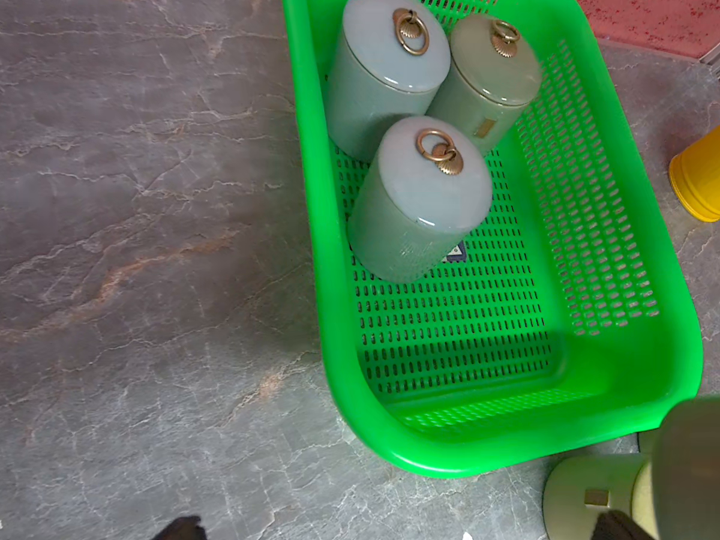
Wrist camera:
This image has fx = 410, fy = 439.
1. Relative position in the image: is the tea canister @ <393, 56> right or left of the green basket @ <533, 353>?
left
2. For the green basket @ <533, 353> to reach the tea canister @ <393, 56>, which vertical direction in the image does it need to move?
up
